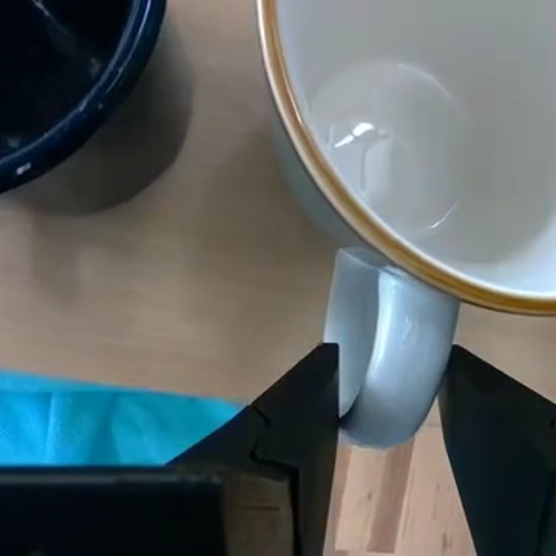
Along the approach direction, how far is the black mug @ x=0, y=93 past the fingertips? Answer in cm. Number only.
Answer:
8.3
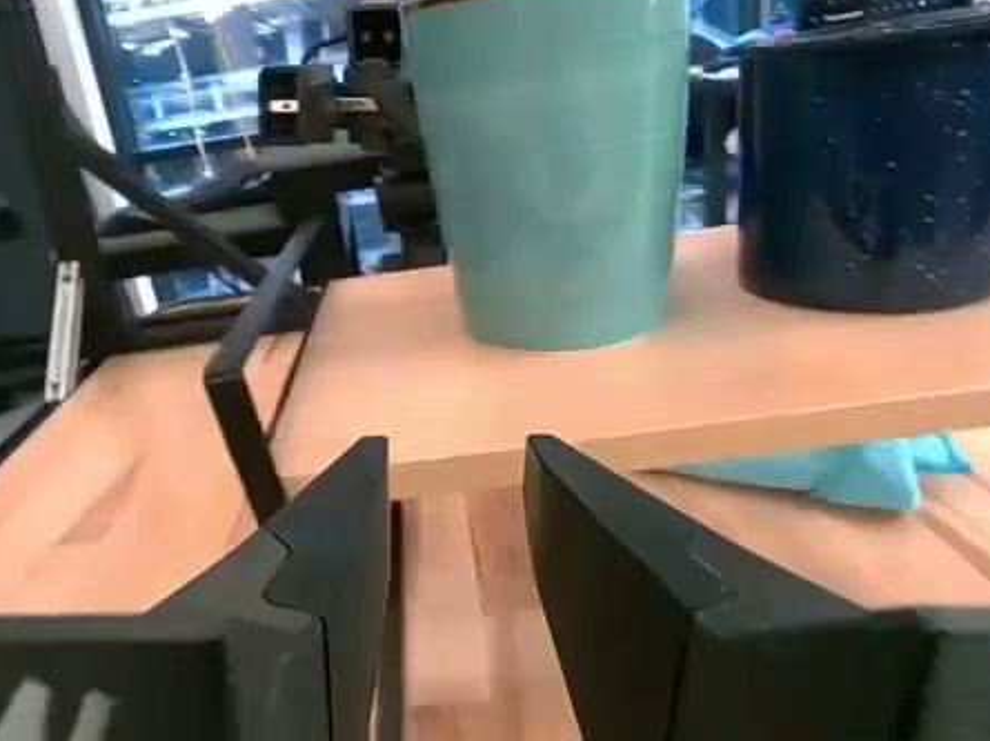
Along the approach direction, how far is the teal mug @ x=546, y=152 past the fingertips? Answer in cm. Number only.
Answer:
12.8
